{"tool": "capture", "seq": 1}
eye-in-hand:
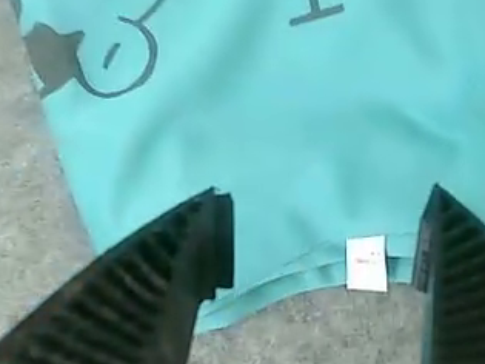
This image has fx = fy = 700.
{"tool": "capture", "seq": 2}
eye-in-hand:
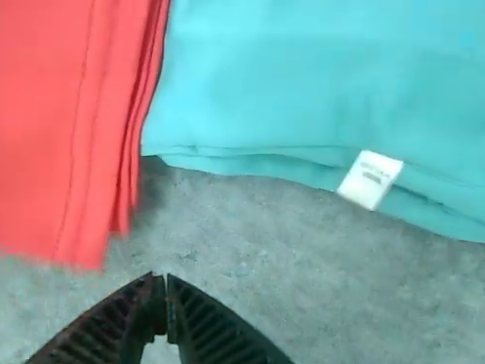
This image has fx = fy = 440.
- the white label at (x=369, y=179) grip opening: 15 millimeters.
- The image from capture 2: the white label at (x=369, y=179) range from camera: 150 millimeters.
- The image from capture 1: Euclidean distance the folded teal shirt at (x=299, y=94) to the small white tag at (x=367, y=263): 59 millimeters.
